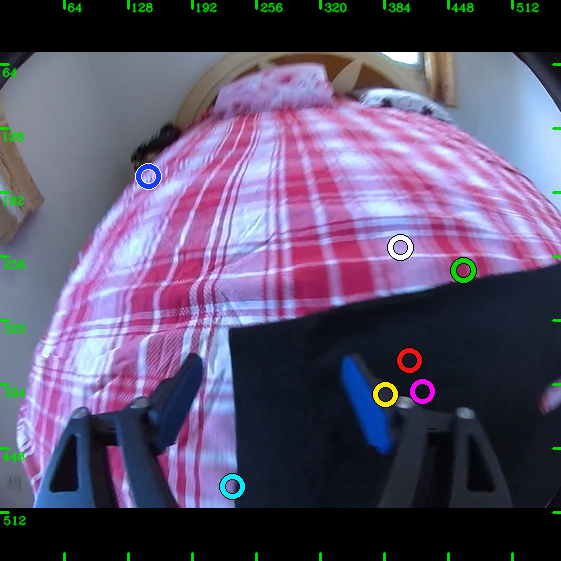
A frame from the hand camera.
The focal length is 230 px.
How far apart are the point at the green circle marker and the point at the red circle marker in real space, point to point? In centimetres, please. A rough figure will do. About 13 centimeters.
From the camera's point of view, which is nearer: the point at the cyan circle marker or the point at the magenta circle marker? The nearer one is the point at the cyan circle marker.
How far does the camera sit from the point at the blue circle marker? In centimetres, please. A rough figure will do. 49 centimeters or so.
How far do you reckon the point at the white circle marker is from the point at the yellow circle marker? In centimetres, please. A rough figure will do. Around 18 centimeters, point to point.
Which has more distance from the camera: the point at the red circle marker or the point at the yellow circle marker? The point at the red circle marker, by depth.
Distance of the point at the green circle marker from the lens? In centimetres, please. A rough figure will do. It's 19 centimeters away.
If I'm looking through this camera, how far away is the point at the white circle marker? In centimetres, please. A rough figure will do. That's 21 centimeters.
